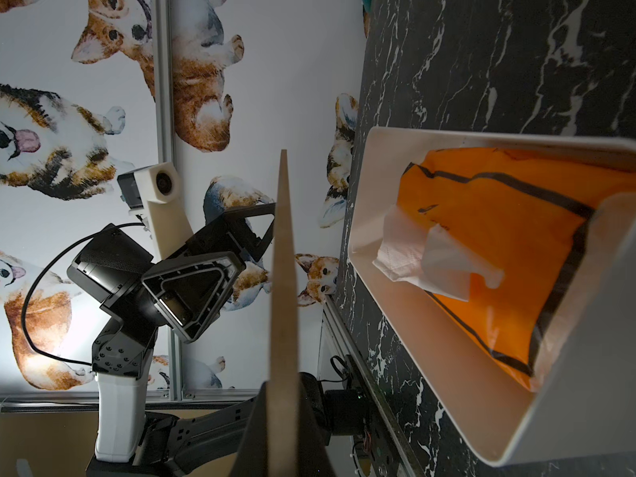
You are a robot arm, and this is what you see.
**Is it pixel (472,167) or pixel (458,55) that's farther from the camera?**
Pixel (458,55)

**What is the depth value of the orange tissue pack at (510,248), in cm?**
Approx. 13.6 cm

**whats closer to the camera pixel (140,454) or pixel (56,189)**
Pixel (140,454)

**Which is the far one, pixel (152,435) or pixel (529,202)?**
Pixel (529,202)

